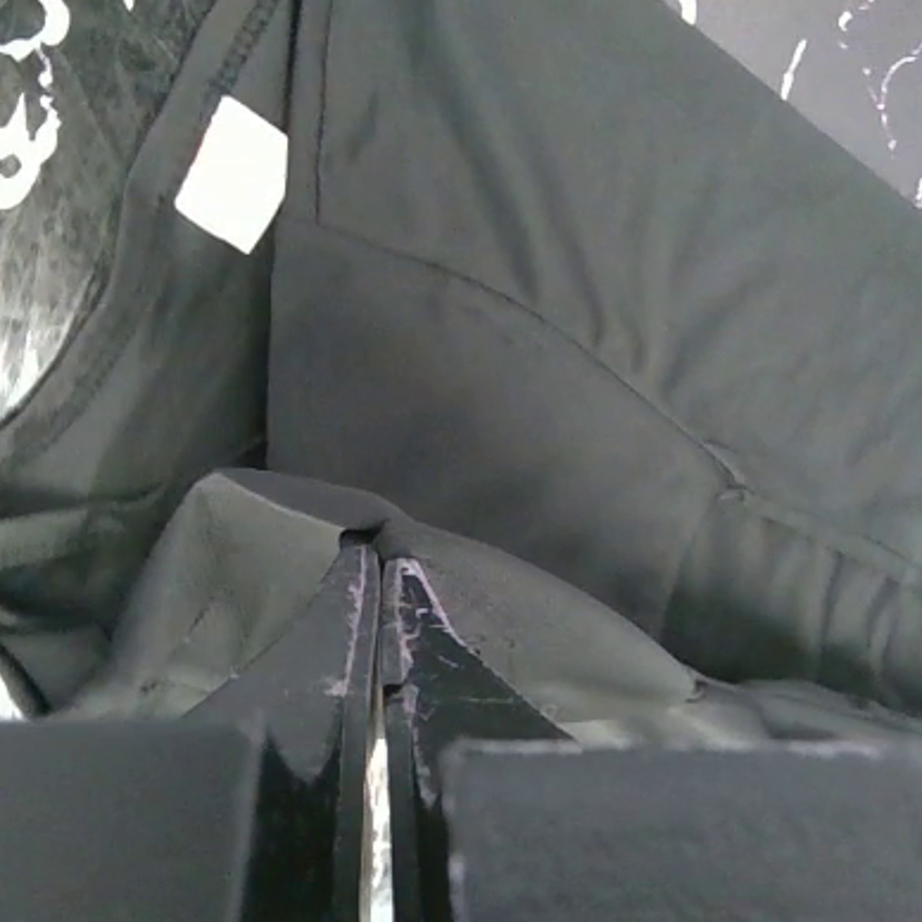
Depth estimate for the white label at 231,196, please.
240 mm
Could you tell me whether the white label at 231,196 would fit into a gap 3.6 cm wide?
yes
